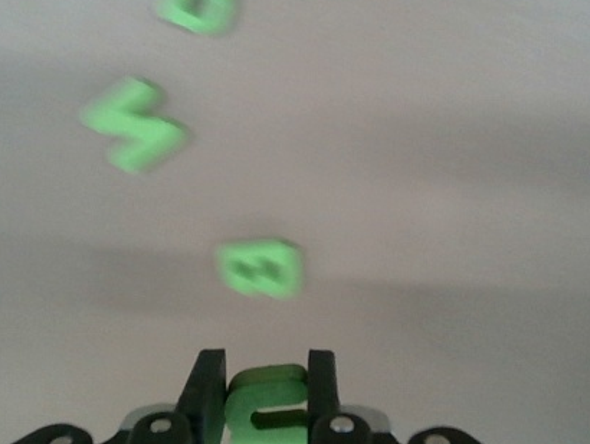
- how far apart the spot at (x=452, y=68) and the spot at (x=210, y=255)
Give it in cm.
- They're about 13.6 cm apart.
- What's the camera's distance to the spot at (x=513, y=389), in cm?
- Close to 27.1 cm.
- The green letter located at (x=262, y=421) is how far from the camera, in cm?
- 15.7 cm from the camera.
